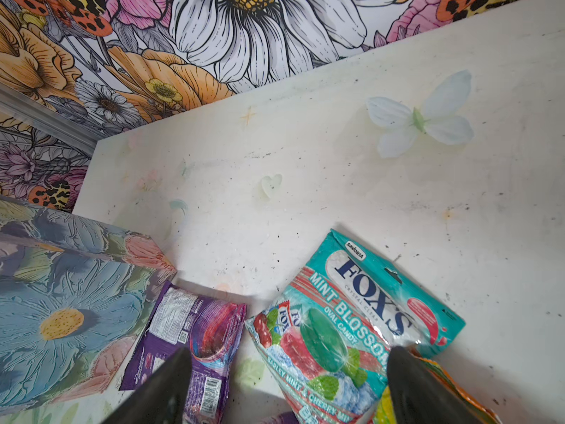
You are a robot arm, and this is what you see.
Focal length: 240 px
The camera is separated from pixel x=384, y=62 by 30.3 cm.
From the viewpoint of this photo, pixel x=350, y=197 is 26.9 cm away.
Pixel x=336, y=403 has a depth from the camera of 19.0 cm.
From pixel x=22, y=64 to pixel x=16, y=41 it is 6.4 cm.
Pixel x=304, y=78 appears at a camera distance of 36.2 cm.
